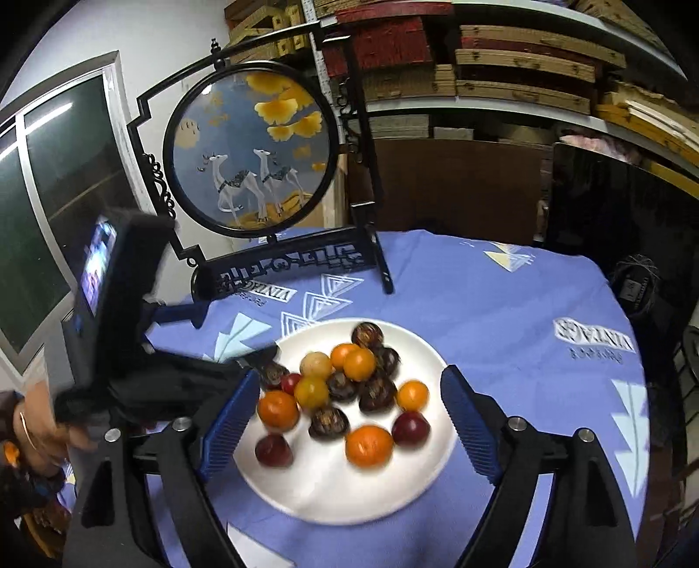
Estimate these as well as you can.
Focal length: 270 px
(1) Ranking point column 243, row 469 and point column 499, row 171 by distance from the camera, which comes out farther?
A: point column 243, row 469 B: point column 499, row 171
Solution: B
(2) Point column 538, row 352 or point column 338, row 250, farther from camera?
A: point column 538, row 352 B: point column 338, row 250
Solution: B
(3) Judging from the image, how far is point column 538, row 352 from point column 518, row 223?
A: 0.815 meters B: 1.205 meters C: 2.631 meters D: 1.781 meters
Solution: A
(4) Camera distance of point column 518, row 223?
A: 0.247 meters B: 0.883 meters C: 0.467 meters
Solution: B
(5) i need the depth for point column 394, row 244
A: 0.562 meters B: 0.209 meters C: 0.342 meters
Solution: A
